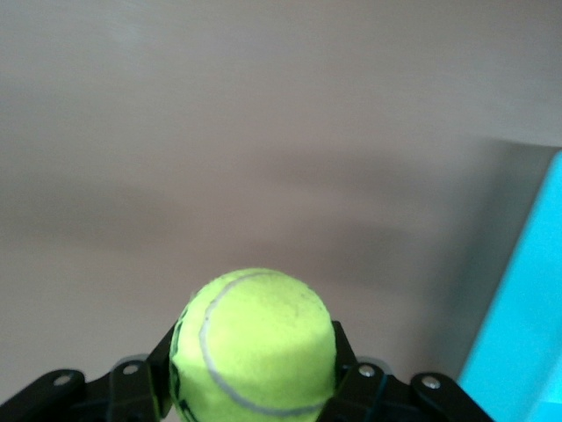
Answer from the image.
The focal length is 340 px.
Q: How much is the distance from the spot at pixel (x=300, y=265) to the tennis ball at (x=254, y=347)?
A: About 0.229 m
Q: How far from the camera would you say the spot at pixel (x=374, y=236) is?
A: About 0.342 m
Q: I want to know how far the tennis ball at (x=254, y=347) is from the camera.
A: About 0.122 m
